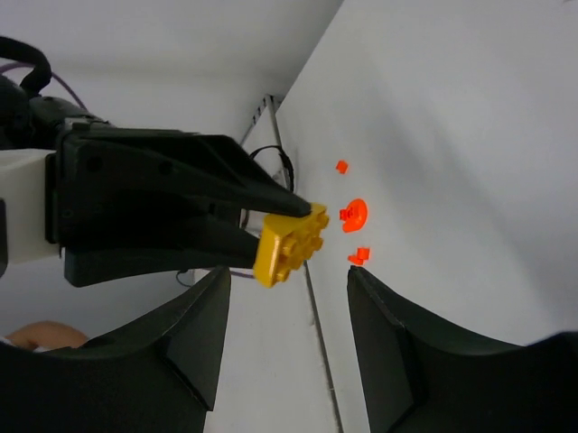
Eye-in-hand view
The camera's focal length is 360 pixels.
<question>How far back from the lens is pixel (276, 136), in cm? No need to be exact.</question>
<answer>78 centimetres</answer>
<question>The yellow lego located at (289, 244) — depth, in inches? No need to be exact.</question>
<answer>7 inches</answer>
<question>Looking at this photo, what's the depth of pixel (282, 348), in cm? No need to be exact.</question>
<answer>64 centimetres</answer>
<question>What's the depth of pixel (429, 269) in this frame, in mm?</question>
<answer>397 millimetres</answer>
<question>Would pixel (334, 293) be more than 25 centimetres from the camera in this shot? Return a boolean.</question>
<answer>true</answer>
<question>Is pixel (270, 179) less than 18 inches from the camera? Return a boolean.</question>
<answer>true</answer>
